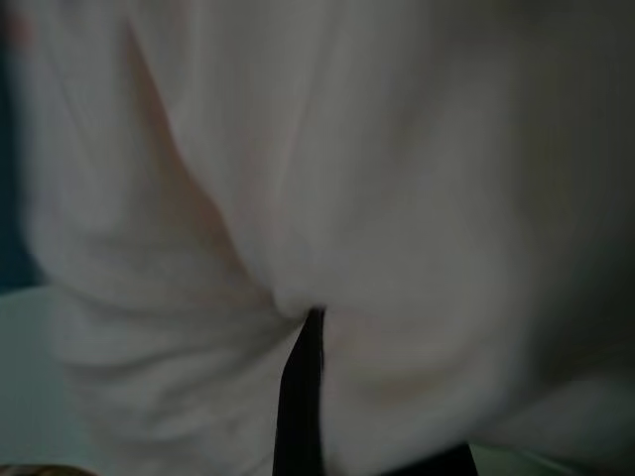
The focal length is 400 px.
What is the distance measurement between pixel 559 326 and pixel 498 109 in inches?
1.70

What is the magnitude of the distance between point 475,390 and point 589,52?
6.4cm

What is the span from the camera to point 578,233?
0.07m

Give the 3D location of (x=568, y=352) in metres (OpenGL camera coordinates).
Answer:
(0.048, -0.023, -0.077)

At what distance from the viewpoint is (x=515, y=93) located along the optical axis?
0.08m

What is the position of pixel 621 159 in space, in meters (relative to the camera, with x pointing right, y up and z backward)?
(0.054, 0.013, -0.072)

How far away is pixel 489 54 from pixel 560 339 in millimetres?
56

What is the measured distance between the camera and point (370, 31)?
83 mm

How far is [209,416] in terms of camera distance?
0.12 m

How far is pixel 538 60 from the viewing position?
2.94 inches

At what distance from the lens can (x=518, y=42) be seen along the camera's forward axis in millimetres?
75

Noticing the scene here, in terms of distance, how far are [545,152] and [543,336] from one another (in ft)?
0.11

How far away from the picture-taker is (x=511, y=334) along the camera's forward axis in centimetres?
7.5

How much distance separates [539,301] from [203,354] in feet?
0.28

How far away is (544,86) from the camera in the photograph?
0.246ft

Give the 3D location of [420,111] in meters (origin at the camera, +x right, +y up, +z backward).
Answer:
(0.021, 0.025, -0.083)

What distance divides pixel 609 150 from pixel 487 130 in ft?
0.07

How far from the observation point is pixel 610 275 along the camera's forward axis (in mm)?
74
